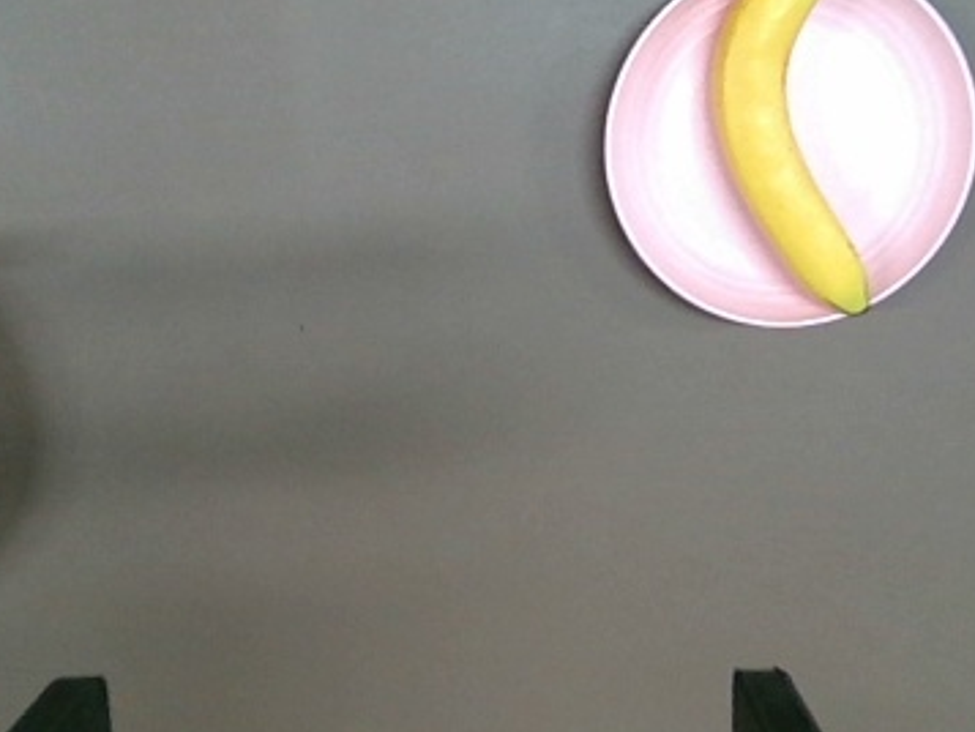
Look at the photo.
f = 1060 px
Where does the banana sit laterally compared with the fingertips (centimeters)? 15.8 cm right
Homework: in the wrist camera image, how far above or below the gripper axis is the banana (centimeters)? 8.0 cm up
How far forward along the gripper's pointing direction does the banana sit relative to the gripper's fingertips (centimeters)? 38.5 cm
